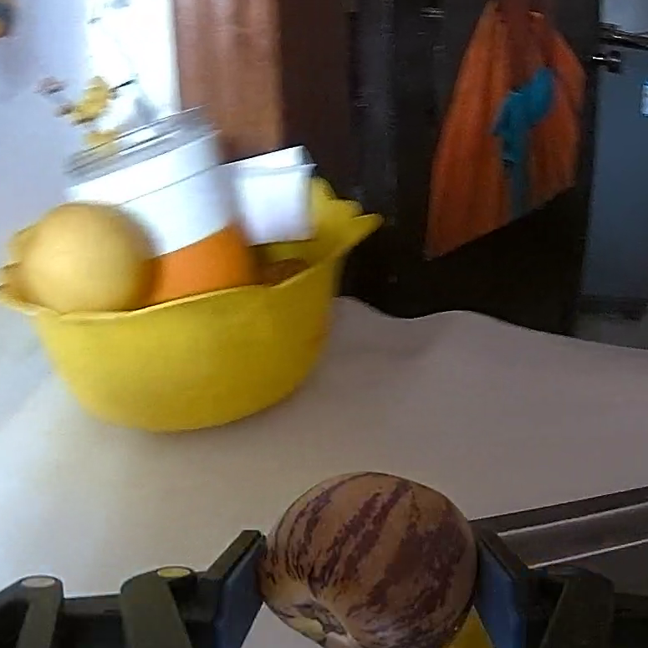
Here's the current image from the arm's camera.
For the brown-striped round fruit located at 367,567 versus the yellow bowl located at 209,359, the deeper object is the yellow bowl.
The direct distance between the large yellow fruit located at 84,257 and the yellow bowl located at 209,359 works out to 8 cm.
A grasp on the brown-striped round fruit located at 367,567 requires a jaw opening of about 4 cm.
